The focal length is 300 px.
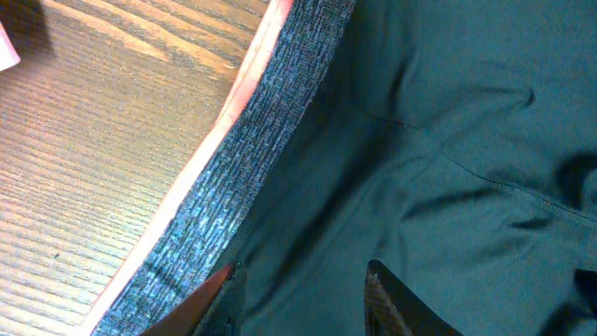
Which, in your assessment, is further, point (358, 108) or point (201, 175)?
point (358, 108)

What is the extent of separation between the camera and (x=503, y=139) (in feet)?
0.736

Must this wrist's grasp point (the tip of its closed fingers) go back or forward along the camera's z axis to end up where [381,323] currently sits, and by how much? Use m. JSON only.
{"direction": "back", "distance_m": 0.017}

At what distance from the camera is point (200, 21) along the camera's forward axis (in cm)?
18.9

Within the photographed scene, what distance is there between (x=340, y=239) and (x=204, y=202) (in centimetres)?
9.0

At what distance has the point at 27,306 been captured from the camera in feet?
0.569

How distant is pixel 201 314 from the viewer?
66 millimetres

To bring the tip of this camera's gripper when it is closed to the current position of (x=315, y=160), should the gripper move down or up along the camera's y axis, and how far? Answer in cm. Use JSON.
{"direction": "up", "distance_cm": 3.9}

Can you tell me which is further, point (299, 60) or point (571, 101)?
point (571, 101)

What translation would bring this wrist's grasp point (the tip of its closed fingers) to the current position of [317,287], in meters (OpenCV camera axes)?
(0.012, 0.045, 0.104)

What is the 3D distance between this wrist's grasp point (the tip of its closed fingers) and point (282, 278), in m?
0.106

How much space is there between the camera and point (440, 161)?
8.56 inches

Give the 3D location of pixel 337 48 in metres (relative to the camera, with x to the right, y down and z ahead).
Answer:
(0.024, -0.080, 0.201)

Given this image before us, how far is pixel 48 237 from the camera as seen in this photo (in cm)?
17.5

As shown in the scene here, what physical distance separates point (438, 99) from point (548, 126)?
0.091 meters

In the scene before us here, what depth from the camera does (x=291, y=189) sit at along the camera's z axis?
0.199 meters

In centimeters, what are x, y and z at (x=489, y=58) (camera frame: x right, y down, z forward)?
(13.8, -8.1, 22.1)

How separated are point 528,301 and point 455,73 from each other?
0.179m

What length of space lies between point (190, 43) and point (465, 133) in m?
0.198

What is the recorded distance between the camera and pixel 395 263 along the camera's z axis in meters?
0.208

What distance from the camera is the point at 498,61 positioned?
222mm

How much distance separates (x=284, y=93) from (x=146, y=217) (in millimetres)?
115

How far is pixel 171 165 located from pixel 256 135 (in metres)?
0.056

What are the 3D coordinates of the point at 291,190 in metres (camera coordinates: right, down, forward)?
(-0.006, 0.015, 0.199)

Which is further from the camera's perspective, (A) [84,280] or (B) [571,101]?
(B) [571,101]
